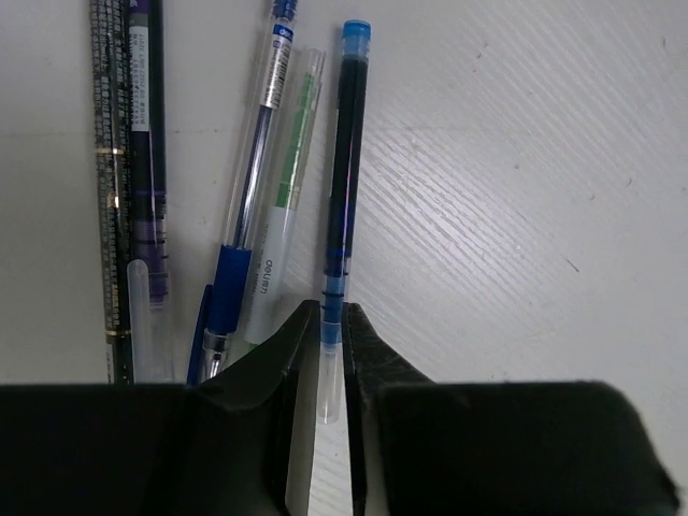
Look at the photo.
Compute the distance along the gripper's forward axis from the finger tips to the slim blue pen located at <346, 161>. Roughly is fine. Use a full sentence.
Along the tool axis, the slim blue pen located at <346, 161> sits beyond the tool tip by 4cm.
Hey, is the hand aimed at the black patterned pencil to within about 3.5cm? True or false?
False
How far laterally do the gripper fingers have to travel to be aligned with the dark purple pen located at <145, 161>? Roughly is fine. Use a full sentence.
The arm's lateral step to align the jaws with the dark purple pen located at <145, 161> is 6cm to the left.
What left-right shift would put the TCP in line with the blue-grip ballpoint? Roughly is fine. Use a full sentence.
With respect to the gripper tips, the lateral displacement of the blue-grip ballpoint is 3cm to the left.
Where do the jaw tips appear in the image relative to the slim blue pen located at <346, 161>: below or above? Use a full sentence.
In the image, the jaw tips are below the slim blue pen located at <346, 161>.
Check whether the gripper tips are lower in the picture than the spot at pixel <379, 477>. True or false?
False.
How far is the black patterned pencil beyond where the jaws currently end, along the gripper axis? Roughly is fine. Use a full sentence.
Moving straight along its axis, the tool tip reaches the level of the black patterned pencil after 2cm.
